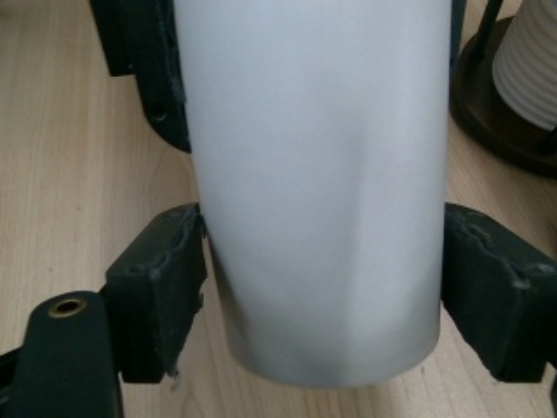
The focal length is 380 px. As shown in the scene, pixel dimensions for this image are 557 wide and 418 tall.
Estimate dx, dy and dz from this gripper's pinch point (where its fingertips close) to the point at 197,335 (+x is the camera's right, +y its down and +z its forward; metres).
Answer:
(-0.046, 0.049, 0.054)

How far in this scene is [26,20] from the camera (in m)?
0.280

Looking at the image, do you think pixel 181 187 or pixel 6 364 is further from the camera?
pixel 181 187

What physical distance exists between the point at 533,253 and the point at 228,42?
0.221ft

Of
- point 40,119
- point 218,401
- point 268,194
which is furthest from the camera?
point 40,119

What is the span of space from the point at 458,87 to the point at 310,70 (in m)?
0.171

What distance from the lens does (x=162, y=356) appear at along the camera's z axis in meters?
0.070

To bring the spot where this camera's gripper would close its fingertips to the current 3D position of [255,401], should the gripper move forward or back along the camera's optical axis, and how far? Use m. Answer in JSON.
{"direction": "forward", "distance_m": 0.039}

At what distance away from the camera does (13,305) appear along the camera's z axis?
0.181m

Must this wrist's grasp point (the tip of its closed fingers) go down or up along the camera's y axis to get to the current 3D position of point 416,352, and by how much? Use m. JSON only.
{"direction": "down", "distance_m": 0.025}

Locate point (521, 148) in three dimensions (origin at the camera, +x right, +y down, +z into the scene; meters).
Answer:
(0.116, -0.029, 0.176)

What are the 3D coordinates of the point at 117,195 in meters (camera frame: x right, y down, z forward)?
(-0.086, -0.007, 0.203)

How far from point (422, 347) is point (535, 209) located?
0.132m

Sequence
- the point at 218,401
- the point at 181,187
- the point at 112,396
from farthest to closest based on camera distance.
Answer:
the point at 181,187 > the point at 218,401 > the point at 112,396

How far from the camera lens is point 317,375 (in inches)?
3.09

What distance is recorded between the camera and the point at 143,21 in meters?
0.086

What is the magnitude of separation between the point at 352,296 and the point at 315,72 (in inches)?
1.64

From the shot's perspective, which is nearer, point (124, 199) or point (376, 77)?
point (376, 77)

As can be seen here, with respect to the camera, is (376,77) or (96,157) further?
(96,157)

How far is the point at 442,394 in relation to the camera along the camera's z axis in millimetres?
145

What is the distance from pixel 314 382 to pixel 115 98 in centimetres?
21.7

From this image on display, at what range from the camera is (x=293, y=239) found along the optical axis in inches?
2.77

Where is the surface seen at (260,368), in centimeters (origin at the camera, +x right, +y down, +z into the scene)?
(-0.4, 3.5, 8.3)

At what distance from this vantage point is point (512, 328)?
6.6cm

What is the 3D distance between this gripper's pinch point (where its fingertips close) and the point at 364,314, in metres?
0.041

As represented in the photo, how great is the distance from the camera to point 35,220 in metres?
0.202
